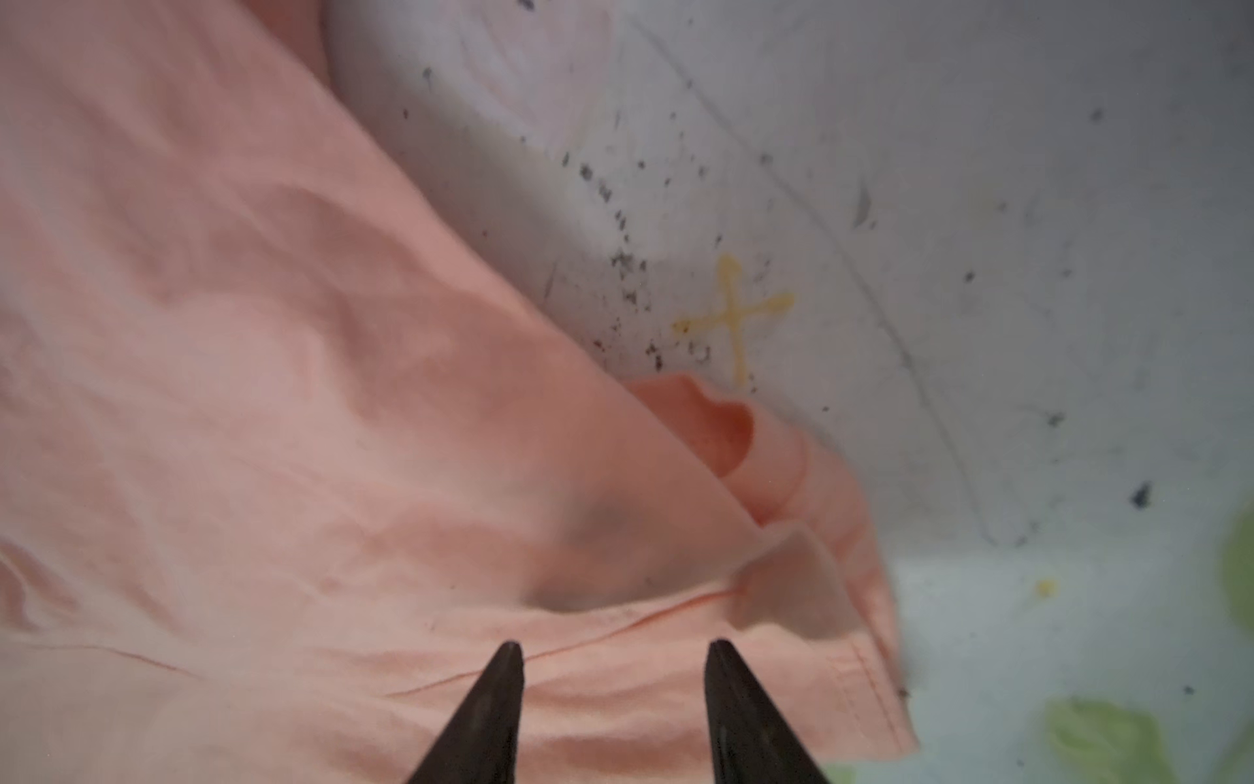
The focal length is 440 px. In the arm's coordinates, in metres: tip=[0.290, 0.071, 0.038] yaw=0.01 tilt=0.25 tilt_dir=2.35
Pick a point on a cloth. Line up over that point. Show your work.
Cloth: at (328, 477)
Spot straight below the gripper: (622, 610)
Offset right in the image ≈ -0.069 m
Offset up in the image ≈ 0.032 m
Image right, in the arm's axes = (cos(yaw), sin(yaw)) = (cos(0.01), sin(0.01)) = (1.000, 0.010)
Image up, in the arm's axes = (-sin(yaw), cos(yaw)) = (-0.010, 1.000)
Move = offset right · image right + offset up · image up = -0.069 · (1.000, 0.010) + 0.032 · (-0.010, 1.000) = (-0.069, 0.031) m
Target = tip + move = (0.290, 0.071) + (-0.069, 0.031) = (0.221, 0.102) m
Distance to move = √((-0.069)² + 0.031²) = 0.076 m
Lined up to begin with (within 0.02 m)? 0.076 ≥ 0.02, so no
